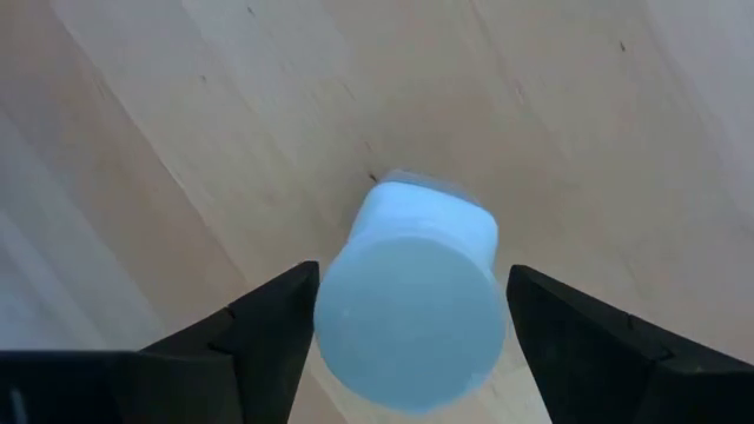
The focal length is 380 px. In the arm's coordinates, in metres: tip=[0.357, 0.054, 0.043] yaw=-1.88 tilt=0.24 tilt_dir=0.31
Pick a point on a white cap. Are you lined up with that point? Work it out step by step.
White cap: at (410, 309)
Where the gripper would land: (415, 281)
Offset right in the image ≈ 0.000 m
Offset up in the image ≈ 0.006 m (measured parallel to the ground, though from here the point appears below the landing spot)
Image right, in the arm's axes = (cos(yaw), sin(yaw)) = (cos(-1.88), sin(-1.88)) = (-0.304, -0.953)
Image up, in the arm's axes = (-sin(yaw), cos(yaw)) = (0.953, -0.304)
Move = offset right × image right + offset up × image up = 0.000 × (-0.304, -0.953) + 0.006 × (0.953, -0.304) = (0.006, -0.002) m
Goal = tip + move = (0.357, 0.054) + (0.006, -0.002) = (0.363, 0.052) m
Distance to move = √(0.006² + (-0.002)²) = 0.006 m
Lined up (within 0.02 m)? 0.006 < 0.02, so yes
